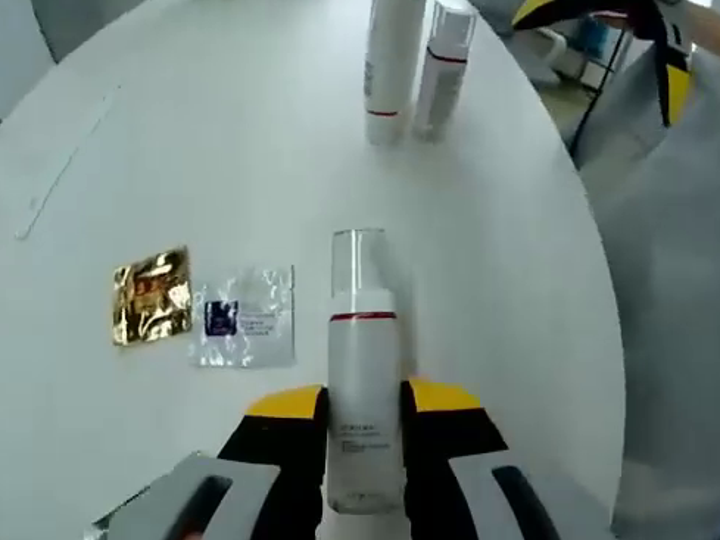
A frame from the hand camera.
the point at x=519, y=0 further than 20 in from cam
Yes
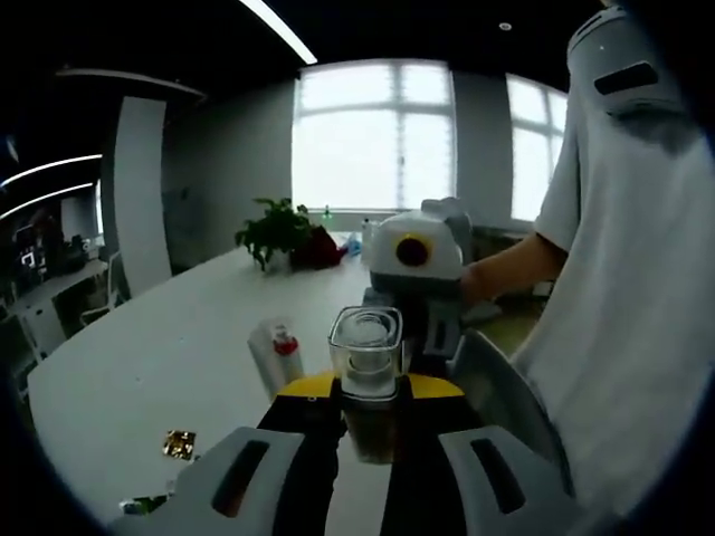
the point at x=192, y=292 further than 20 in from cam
Yes
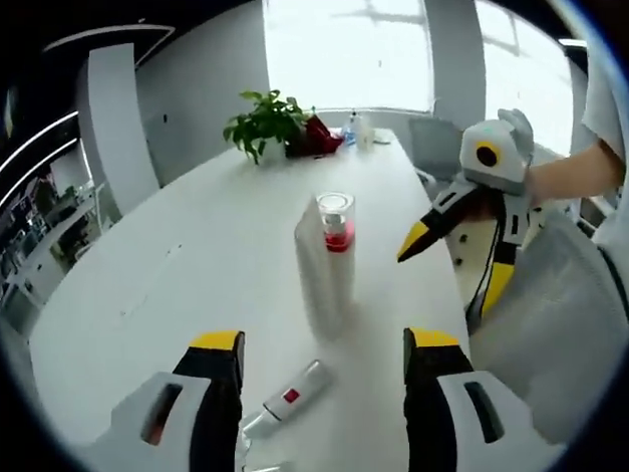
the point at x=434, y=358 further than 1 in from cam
Yes
